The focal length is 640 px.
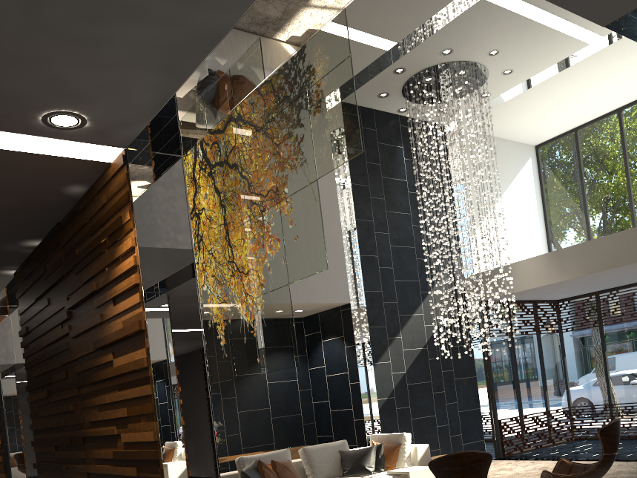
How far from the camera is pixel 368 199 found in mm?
10422

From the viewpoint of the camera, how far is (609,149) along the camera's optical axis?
1218 cm

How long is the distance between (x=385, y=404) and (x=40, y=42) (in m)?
7.98

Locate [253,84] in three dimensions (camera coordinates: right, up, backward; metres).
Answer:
(-0.28, 0.64, -2.97)

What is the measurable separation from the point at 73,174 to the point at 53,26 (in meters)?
1.39

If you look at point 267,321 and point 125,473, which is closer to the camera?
point 125,473

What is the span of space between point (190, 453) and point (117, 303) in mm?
939

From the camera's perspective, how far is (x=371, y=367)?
9.58 meters

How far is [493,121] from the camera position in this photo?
39.5ft

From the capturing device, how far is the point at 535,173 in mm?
13290

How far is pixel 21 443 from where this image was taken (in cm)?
656

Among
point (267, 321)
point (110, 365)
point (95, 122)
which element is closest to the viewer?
point (95, 122)

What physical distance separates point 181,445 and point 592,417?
1068cm

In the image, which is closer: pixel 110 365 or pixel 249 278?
pixel 110 365

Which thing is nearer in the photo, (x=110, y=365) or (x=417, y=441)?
(x=110, y=365)

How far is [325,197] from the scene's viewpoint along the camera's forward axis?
9904 millimetres

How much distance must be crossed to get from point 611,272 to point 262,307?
7.07 meters

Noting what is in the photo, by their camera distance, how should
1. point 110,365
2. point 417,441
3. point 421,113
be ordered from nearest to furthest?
point 110,365, point 417,441, point 421,113

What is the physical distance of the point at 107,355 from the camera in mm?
3653

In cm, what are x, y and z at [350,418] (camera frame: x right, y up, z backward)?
(49, -271, -950)

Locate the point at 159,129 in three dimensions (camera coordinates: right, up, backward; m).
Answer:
(-0.76, 0.51, -3.29)

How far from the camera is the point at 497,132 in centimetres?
1256

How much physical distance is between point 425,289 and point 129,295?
7.80m
